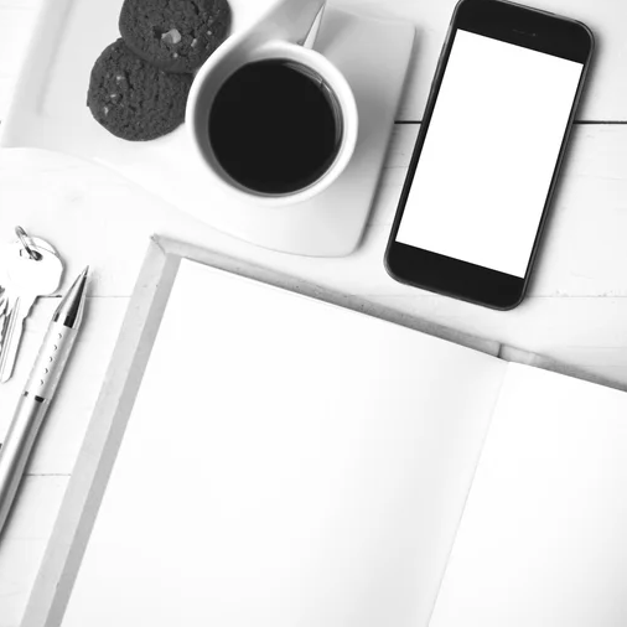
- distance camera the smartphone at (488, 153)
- 492 mm
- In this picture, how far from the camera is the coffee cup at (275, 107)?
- 452 mm
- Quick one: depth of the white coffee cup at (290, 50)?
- 438 mm
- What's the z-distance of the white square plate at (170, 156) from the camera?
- 479 mm
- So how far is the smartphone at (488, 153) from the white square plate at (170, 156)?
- 136 mm
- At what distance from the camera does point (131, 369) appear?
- 479 mm
